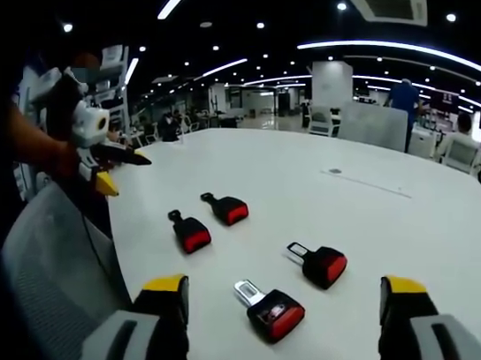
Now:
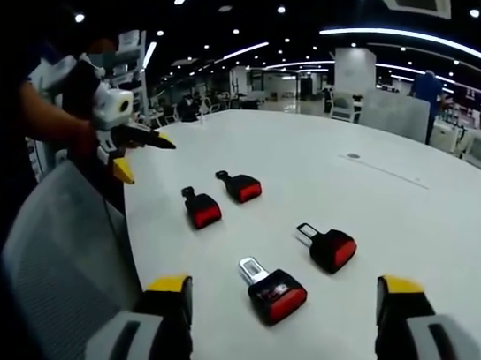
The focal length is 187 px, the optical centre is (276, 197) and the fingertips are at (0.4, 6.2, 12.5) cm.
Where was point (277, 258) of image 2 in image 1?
[270, 279]
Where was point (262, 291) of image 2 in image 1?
[261, 312]
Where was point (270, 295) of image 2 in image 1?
[269, 315]
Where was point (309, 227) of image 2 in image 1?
[299, 246]
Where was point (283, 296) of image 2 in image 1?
[282, 316]
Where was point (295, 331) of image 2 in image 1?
[296, 347]
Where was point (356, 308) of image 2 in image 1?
[352, 320]
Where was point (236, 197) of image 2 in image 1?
[224, 219]
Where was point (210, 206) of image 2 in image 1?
[199, 229]
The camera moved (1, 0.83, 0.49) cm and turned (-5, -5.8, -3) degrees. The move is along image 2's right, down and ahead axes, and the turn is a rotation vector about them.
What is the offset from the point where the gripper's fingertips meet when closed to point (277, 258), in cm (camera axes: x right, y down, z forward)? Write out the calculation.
Same point in image 1: (270, 279)
Lens distortion: small
With the camera's turn undone = (270, 279) rotated by (5, 5.8, 3) degrees = (285, 260)
Disparity in x = 285 - 277 = 8 px, too small to triangulate
Depth ≈ 23.6 cm
Right of the camera ≈ 0.1 cm
Down from the camera ≈ 8.1 cm
From the fingertips = (right, down, depth) - fingertips = (0.1, 8.1, 23.6) - (0.4, 6.2, 12.5) = (-0.3, 1.9, 11.1) cm
If I closed now, would that point be between the fingertips? no
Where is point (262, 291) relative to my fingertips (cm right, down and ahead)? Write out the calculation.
Same point in image 1: (261, 312)
Lens distortion: too large to triangulate
Depth ≈ 17.0 cm
Right of the camera ≈ -1.4 cm
Down from the camera ≈ 9.5 cm
From the fingertips = (right, down, depth) - fingertips = (-1.4, 9.5, 17.0) - (0.4, 6.2, 12.5) = (-1.8, 3.3, 4.5) cm
If I closed now, would that point be between the fingertips? no
